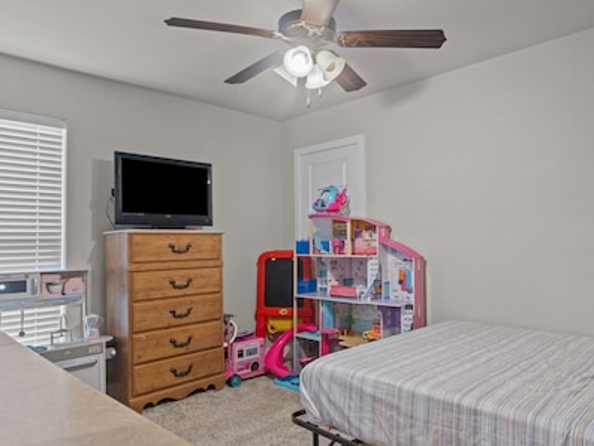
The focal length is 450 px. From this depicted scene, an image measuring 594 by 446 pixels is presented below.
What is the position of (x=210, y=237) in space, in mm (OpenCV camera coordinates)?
(-711, 129, 3823)

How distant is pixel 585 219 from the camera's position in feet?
8.89

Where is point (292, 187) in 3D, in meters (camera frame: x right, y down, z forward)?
(-0.03, -0.36, 4.78)

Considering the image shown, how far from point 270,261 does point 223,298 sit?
0.58 meters

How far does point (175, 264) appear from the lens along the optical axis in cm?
359

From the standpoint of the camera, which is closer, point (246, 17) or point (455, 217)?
point (246, 17)

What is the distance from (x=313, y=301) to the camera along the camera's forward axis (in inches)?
168

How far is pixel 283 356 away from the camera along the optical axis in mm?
4297

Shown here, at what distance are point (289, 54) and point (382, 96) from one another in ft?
5.74

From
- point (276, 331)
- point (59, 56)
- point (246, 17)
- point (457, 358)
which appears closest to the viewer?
point (457, 358)

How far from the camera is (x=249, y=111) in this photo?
4592mm

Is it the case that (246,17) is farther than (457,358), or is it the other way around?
(246,17)

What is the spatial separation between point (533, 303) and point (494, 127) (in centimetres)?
129

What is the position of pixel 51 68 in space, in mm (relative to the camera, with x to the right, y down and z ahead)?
(-1793, -1134, 3544)

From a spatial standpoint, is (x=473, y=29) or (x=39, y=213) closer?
(x=473, y=29)

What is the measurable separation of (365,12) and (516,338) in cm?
212

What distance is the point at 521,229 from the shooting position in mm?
3015

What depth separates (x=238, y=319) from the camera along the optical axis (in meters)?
4.50

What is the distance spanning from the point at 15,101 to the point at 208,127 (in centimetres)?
152

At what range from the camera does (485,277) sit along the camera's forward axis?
3191mm

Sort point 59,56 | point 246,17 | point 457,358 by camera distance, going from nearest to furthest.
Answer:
point 457,358, point 246,17, point 59,56

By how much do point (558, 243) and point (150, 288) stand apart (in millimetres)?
2925

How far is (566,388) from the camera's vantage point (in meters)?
1.71
